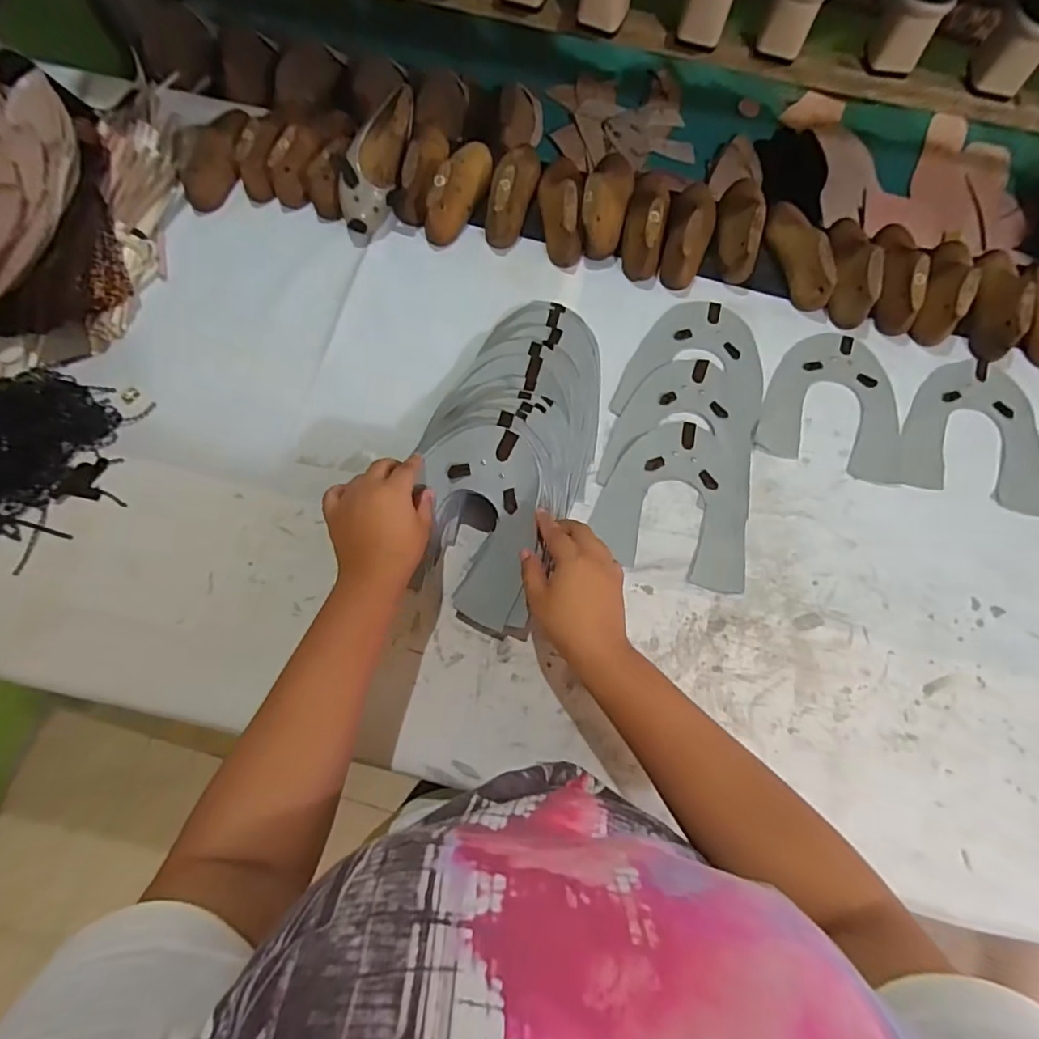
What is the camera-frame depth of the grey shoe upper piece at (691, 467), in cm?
54.0
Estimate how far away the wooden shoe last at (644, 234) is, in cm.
59.6
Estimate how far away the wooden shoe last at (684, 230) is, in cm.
59.2
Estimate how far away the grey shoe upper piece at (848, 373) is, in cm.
57.3
